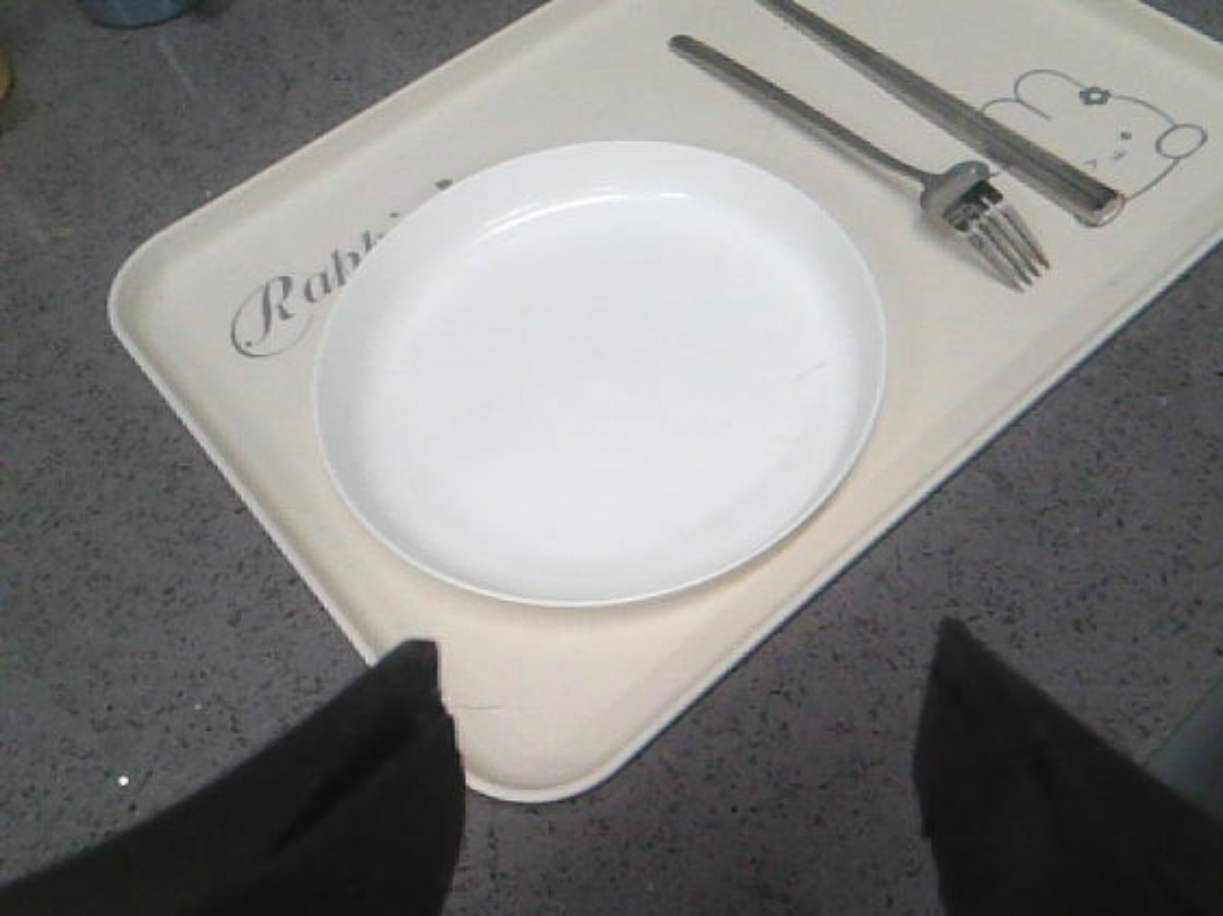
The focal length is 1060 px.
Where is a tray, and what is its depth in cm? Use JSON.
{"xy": [558, 695], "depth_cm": 30.3}
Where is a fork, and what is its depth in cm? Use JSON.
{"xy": [960, 201], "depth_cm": 37.7}
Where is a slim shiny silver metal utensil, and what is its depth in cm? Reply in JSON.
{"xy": [1047, 172], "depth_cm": 39.0}
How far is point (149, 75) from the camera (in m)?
0.463
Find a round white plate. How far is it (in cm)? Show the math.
Position in the image: (601, 370)
Endpoints: (316, 373), (884, 373)
Span in pixels = 884 − 316 = 568 px
True span ≈ 18.3 cm
Distance from the camera = focal length × true span / span in pixels = 1060 × 18.3 / 568 = 34.2 cm
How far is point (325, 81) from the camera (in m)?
0.451
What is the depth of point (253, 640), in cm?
32.0
